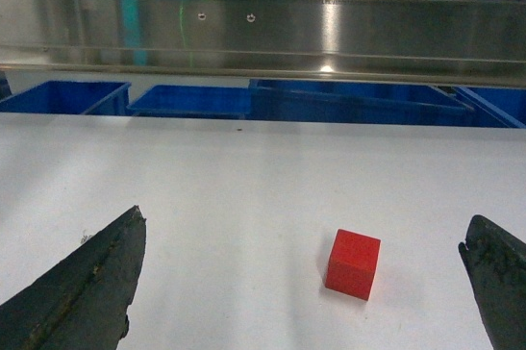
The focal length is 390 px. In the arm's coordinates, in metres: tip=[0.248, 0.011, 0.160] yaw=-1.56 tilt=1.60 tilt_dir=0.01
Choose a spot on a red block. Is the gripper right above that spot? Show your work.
Red block: at (351, 262)
Spot straight below the gripper: below the image
Offset right in the image ≈ 0.054 m
Offset up in the image ≈ 0.132 m
Image right, in the arm's axes = (cos(yaw), sin(yaw)) = (cos(-1.56), sin(-1.56)) = (0.011, -1.000)
Image up, in the arm's axes = (-sin(yaw), cos(yaw)) = (1.000, 0.011)
Move = offset right × image right + offset up × image up = 0.054 × (0.011, -1.000) + 0.132 × (1.000, 0.011) = (0.133, -0.053) m
New position = tip + move = (0.248, 0.011) + (0.133, -0.053) = (0.381, -0.042) m
Length of the move = √(0.133² + (-0.053)²) = 0.143 m
Lined up (within 0.02 m)? 0.143 ≥ 0.02, so no
